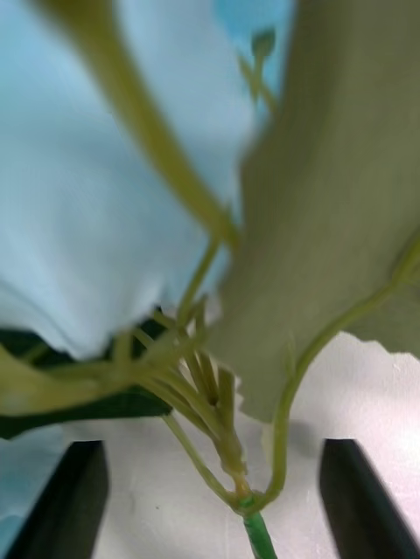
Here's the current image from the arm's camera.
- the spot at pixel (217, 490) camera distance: 11.1 cm
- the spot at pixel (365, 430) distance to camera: 10.8 cm
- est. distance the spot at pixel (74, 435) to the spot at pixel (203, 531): 5.3 cm
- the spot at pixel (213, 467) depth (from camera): 11.2 cm
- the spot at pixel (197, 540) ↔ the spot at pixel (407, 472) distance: 7.1 cm
